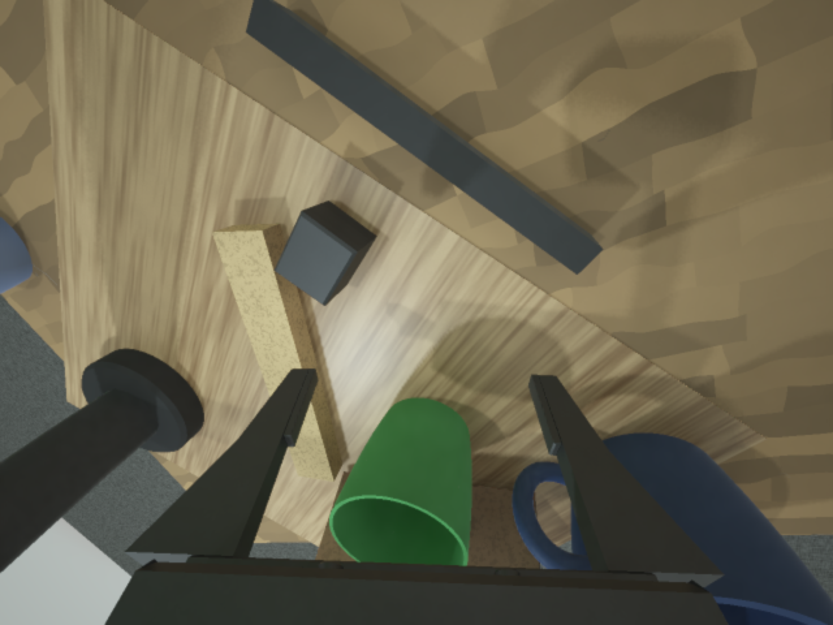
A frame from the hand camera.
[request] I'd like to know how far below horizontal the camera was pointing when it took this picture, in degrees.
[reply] 59
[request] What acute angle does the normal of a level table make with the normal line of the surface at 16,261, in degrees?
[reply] 77
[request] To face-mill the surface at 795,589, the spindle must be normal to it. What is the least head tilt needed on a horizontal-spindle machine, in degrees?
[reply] 1
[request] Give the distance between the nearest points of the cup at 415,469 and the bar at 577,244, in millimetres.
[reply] 106
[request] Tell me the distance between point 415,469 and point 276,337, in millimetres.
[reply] 105
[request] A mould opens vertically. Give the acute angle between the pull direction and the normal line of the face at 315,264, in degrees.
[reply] 0
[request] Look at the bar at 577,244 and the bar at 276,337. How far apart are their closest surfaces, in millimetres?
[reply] 70
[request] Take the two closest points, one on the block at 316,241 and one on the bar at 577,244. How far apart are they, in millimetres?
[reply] 43
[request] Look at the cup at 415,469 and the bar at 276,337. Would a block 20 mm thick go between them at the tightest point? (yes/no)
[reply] Yes.
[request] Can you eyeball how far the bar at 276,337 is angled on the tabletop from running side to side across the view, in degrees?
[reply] 85
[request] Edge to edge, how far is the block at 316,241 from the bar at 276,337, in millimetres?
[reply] 9
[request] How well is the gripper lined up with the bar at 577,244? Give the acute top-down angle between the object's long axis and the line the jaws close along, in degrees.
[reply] 32
